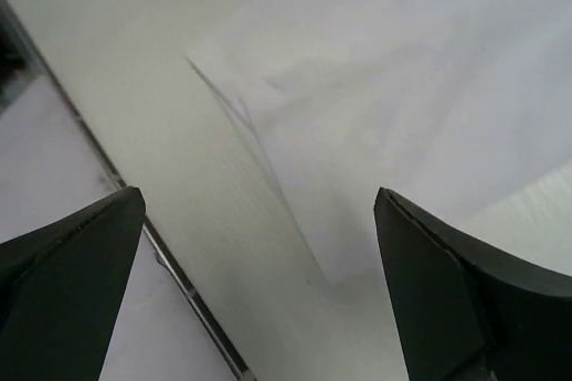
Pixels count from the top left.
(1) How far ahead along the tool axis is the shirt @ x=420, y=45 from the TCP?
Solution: Looking down the gripper's axis, the fingertips are behind the shirt @ x=420, y=45 by 12.1 cm.
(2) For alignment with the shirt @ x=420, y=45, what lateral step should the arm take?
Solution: Measured sideways from the fingers, the position of the shirt @ x=420, y=45 is 8.8 cm right.
